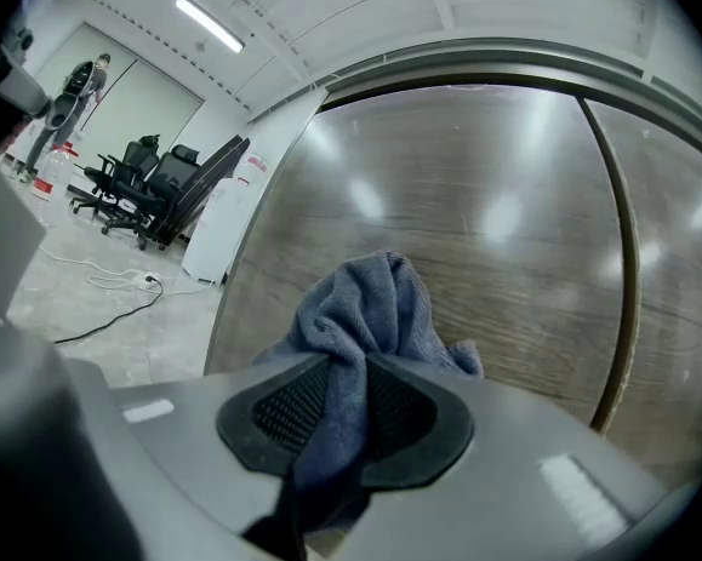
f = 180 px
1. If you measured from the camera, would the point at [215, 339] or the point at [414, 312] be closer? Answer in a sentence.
Looking at the point at [215, 339] and the point at [414, 312], the camera sits closer to the point at [414, 312].
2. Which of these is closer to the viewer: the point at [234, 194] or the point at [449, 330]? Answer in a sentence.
For the point at [234, 194] versus the point at [449, 330], closer to the camera is the point at [449, 330].
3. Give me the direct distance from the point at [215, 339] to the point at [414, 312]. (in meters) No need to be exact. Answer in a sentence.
The real-world distance between the point at [215, 339] and the point at [414, 312] is approximately 0.27 metres.
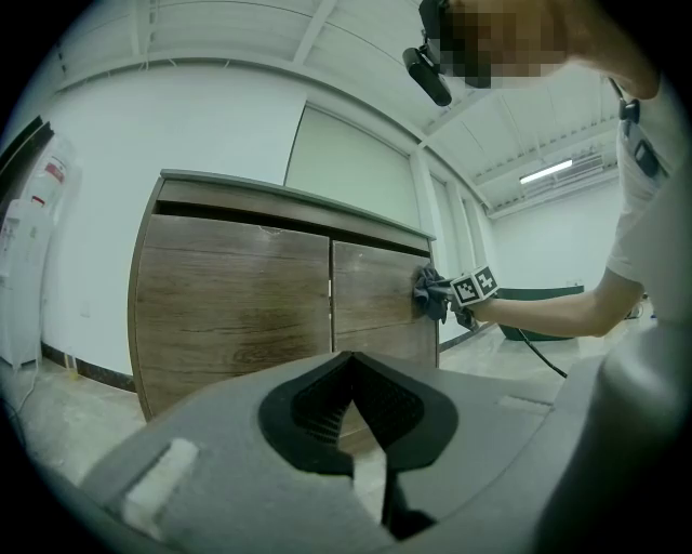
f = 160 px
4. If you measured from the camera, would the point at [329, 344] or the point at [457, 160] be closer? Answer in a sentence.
Looking at the point at [329, 344] and the point at [457, 160], the camera sits closer to the point at [329, 344].
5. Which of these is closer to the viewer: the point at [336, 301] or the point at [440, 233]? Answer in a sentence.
For the point at [336, 301] versus the point at [440, 233], closer to the camera is the point at [336, 301].
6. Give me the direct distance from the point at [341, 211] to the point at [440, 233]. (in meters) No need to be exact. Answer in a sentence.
The real-world distance between the point at [341, 211] and the point at [440, 233] is approximately 1.70 metres.
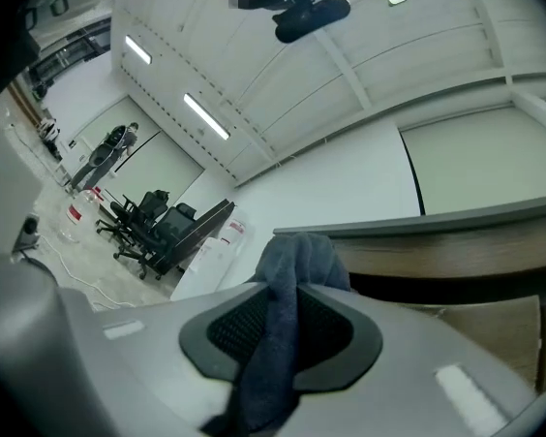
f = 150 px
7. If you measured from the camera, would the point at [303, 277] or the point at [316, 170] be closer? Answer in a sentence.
Looking at the point at [303, 277] and the point at [316, 170], the camera sits closer to the point at [303, 277].
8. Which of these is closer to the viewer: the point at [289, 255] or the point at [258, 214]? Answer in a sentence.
For the point at [289, 255] versus the point at [258, 214], closer to the camera is the point at [289, 255].
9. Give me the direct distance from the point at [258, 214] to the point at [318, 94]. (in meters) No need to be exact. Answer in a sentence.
The real-world distance between the point at [258, 214] and the point at [318, 94] is approximately 1.75 metres.
